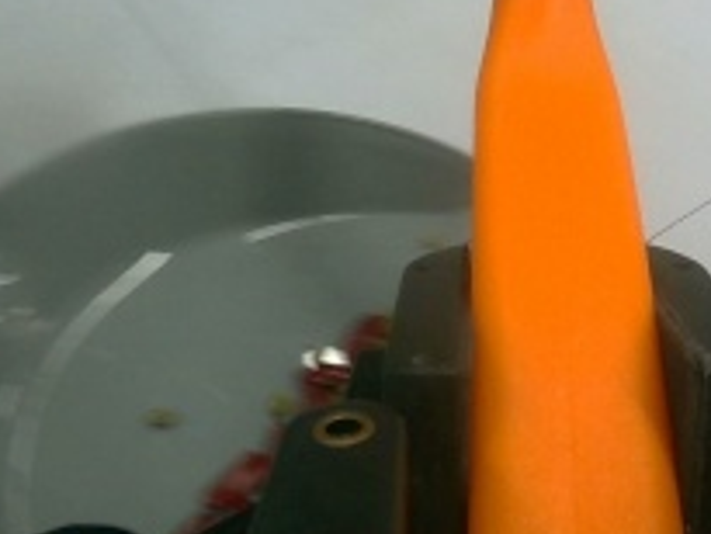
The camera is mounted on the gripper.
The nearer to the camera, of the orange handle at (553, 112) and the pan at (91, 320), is the orange handle.
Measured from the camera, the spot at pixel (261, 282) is 242 mm away.
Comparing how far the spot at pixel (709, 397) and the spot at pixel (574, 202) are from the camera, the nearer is the spot at pixel (709, 397).
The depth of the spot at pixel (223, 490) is 198 mm.
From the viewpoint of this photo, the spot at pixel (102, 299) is 245 mm away.
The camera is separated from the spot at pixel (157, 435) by 212 mm.
